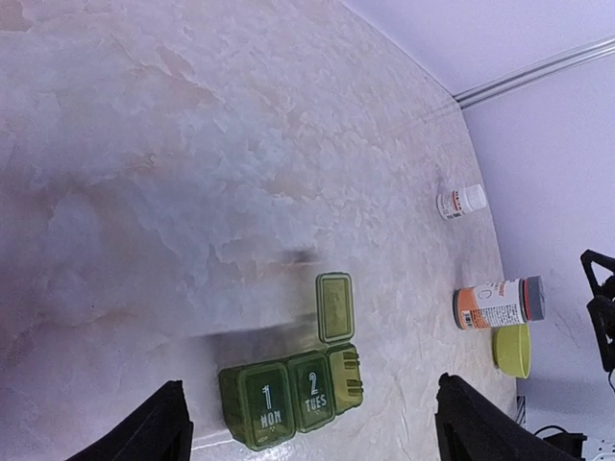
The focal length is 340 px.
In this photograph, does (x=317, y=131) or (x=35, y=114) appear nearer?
(x=35, y=114)

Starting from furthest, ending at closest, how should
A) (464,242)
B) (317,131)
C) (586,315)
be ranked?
(586,315), (464,242), (317,131)

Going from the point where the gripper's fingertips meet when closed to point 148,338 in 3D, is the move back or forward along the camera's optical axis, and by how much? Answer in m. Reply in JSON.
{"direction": "forward", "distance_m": 0.040}

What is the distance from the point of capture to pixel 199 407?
14.2 centimetres

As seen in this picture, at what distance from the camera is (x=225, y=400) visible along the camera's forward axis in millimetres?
147

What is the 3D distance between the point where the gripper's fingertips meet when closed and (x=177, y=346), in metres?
0.079

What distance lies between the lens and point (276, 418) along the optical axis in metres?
0.142

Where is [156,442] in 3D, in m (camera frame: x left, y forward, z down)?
(0.040, 0.071, 0.056)

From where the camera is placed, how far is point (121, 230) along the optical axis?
13.7 cm

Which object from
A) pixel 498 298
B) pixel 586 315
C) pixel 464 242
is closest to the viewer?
pixel 498 298

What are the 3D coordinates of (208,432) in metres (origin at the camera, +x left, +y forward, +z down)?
(0.049, 0.141, 0.098)

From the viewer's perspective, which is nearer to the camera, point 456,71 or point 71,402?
point 71,402

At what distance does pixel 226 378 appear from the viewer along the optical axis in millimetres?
147

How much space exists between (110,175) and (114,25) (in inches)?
3.75

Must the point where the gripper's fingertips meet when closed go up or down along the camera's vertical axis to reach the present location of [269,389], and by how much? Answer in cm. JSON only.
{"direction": "down", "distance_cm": 2.2}

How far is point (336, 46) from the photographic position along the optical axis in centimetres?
32.5

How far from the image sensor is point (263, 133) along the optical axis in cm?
21.7

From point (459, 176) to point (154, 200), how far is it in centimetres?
50.0

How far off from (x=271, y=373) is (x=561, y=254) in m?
0.725

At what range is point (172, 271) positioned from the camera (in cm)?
15.2

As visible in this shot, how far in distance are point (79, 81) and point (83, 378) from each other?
0.455ft

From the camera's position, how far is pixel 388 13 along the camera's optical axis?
442 millimetres

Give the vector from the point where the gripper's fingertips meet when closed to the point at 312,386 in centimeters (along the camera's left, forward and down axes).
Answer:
(-0.1, 6.8, 2.9)

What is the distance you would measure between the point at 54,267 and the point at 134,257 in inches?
1.48

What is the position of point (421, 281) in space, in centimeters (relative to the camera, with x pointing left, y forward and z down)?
(-11.4, 32.9, 5.1)

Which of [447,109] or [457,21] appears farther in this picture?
[447,109]

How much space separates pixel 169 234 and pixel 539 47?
0.774m
